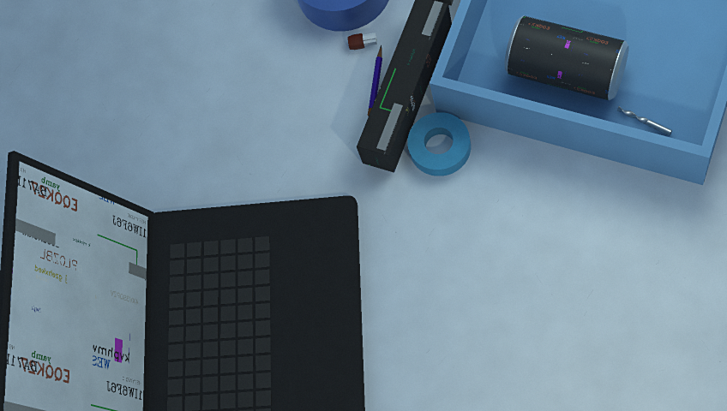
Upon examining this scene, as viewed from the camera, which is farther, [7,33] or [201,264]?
[7,33]

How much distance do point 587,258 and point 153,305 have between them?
0.47m

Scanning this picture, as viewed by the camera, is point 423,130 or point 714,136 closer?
point 714,136

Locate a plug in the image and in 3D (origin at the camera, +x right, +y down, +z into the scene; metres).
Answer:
(361, 40), at (-0.002, -0.188, 1.533)

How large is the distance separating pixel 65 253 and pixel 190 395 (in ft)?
0.66

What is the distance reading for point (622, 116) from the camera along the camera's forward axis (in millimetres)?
1463

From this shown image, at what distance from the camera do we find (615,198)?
143.4 cm

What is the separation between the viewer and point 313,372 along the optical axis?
140.2 cm

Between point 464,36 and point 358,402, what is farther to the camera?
point 464,36

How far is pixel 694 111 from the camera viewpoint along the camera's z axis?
4.766 ft

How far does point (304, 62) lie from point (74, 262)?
365mm

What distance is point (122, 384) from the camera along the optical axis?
4.550ft

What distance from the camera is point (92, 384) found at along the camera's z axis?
4.424 feet

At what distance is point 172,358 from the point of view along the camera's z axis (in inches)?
56.28

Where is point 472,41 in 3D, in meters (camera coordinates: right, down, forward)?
(0.124, -0.186, 1.522)

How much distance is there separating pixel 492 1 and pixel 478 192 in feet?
0.77

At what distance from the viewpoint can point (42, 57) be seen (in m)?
1.60

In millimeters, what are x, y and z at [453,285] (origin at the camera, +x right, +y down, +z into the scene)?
(95, 85, 1426)

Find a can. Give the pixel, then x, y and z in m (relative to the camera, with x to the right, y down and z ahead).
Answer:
(566, 57), at (0.215, -0.157, 1.429)
